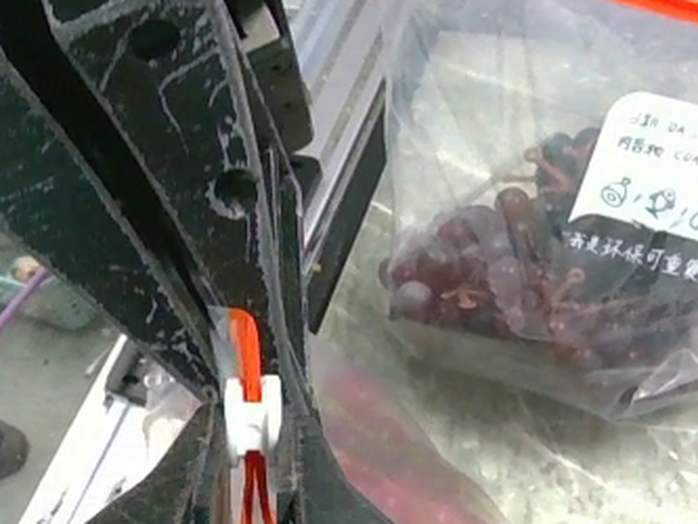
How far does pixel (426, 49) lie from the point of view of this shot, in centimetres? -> 37.6
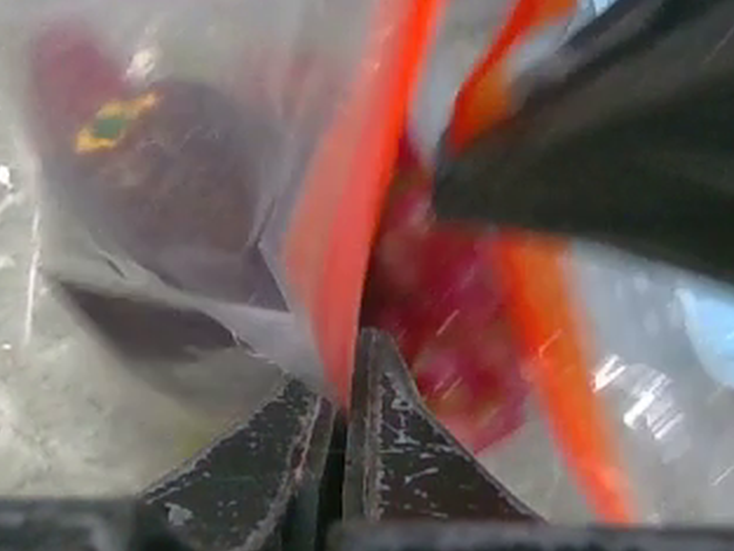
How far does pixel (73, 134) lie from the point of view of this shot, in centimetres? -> 33.7
